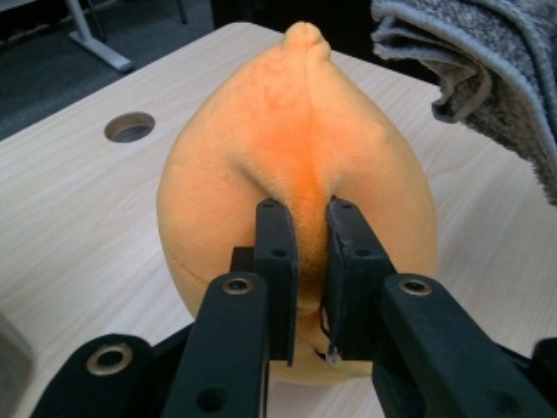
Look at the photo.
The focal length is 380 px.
Under 20 cm from the camera, the plush fruit near 298,157? Write 1 for yes and 0 for no.
1
If I drew a straight line from the cloth near 512,96 to the plush fruit near 298,157, how long would it be? (in cm)
10.6 cm.
From this vantage point, how far off is the cloth near 512,96? (in cm)
15.2 cm.
farther from camera: pixel 39,244 or pixel 406,152?
Pixel 39,244.
Range to pixel 46,274? (in cm)
26.0 cm.
